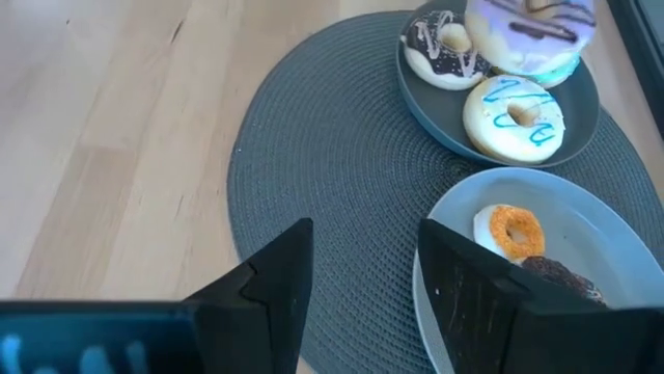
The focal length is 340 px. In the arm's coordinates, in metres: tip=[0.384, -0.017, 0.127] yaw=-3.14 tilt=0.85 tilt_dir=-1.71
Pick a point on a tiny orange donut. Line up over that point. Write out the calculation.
Tiny orange donut: at (516, 231)
Spot straight below the gripper: (316, 303)
Gap right in the picture ~ 0.139 m
Gap up in the picture ~ 0.049 m
Picture right, in the arm's axes = (cos(yaw), sin(yaw)) = (cos(-3.14), sin(-3.14)) = (-1.000, -0.002)
Picture up, in the arm's axes = (-sin(yaw), cos(yaw)) = (0.002, -1.000)
Move = gap right * picture right + gap up * picture up = 0.139 * (-1.000, -0.002) + 0.049 * (0.002, -1.000) = (-0.139, -0.049) m
Target = tip + move = (0.384, -0.017) + (-0.139, -0.049) = (0.245, -0.066) m
Distance to move = sqrt((-0.139)**2 + (-0.049)**2) = 0.147 m
Lined up to begin with (within 0.02 m)? 0.147 >= 0.02, so no
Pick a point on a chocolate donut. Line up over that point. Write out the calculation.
Chocolate donut: at (441, 47)
Spot straight below the gripper: (316, 303)
Gap right in the picture ~ 0.097 m
Gap up in the picture ~ 0.206 m
Picture right, in the arm's axes = (cos(yaw), sin(yaw)) = (cos(-3.14), sin(-3.14)) = (-1.000, -0.002)
Picture up, in the arm's axes = (-sin(yaw), cos(yaw)) = (0.002, -1.000)
Move = gap right * picture right + gap up * picture up = 0.097 * (-1.000, -0.002) + 0.206 * (0.002, -1.000) = (-0.097, -0.206) m
Target = tip + move = (0.384, -0.017) + (-0.097, -0.206) = (0.287, -0.223) m
Distance to move = sqrt((-0.097)**2 + (-0.206)**2) = 0.228 m
Lined up to begin with (within 0.02 m)? 0.228 >= 0.02, so no
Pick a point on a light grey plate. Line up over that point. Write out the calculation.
Light grey plate: at (613, 224)
Spot straight below the gripper: (316, 303)
Gap right in the picture ~ 0.228 m
Gap up in the picture ~ 0.060 m
Picture right, in the arm's axes = (cos(yaw), sin(yaw)) = (cos(-3.14), sin(-3.14)) = (-1.000, -0.002)
Picture up, in the arm's axes = (-sin(yaw), cos(yaw)) = (0.002, -1.000)
Move = gap right * picture right + gap up * picture up = 0.228 * (-1.000, -0.002) + 0.060 * (0.002, -1.000) = (-0.228, -0.060) m
Target = tip + move = (0.384, -0.017) + (-0.228, -0.060) = (0.156, -0.077) m
Distance to move = sqrt((-0.228)**2 + (-0.060)**2) = 0.236 m
Lined up to begin with (within 0.02 m)? 0.236 >= 0.02, so no
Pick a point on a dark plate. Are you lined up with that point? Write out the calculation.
Dark plate: at (446, 118)
Spot straight below the gripper: (316, 303)
Gap right in the picture ~ 0.107 m
Gap up in the picture ~ 0.153 m
Picture right, in the arm's axes = (cos(yaw), sin(yaw)) = (cos(-3.14), sin(-3.14)) = (-1.000, -0.002)
Picture up, in the arm's axes = (-sin(yaw), cos(yaw)) = (0.002, -1.000)
Move = gap right * picture right + gap up * picture up = 0.107 * (-1.000, -0.002) + 0.153 * (0.002, -1.000) = (-0.107, -0.153) m
Target = tip + move = (0.384, -0.017) + (-0.107, -0.153) = (0.277, -0.170) m
Distance to move = sqrt((-0.107)**2 + (-0.153)**2) = 0.187 m
Lined up (within 0.02 m)? 0.187 >= 0.02, so no
